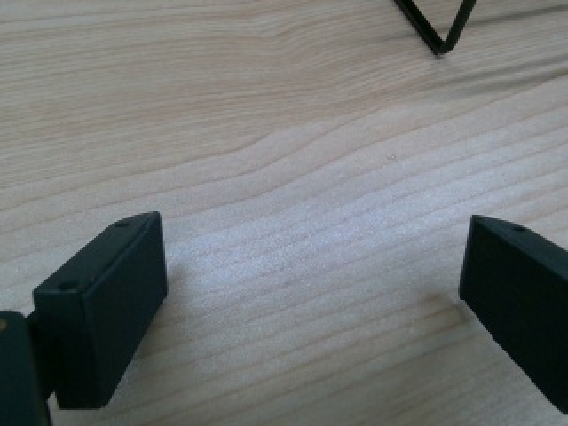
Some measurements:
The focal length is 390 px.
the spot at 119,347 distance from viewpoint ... 6.8cm
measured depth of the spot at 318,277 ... 10.6cm
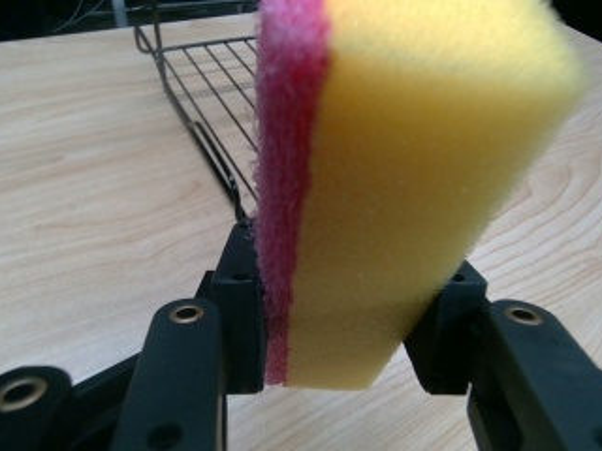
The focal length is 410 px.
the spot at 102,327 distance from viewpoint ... 19.7cm
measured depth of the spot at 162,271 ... 22.3cm
